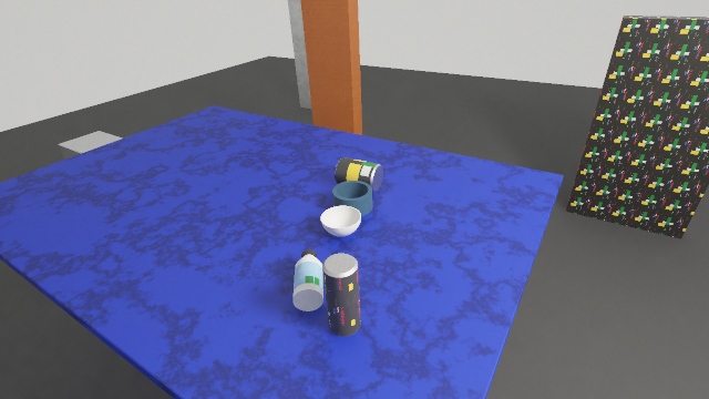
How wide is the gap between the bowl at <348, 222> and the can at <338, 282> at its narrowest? 18.7 cm
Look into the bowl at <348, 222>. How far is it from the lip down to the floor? 3.9 cm
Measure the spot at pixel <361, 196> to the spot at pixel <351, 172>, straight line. 10.9 cm
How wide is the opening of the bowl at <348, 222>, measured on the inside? 8.4 cm
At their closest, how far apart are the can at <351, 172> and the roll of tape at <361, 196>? 1.1 cm
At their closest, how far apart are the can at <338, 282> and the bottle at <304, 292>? 2.3 cm
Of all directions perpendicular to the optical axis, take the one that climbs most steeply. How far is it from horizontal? 58°
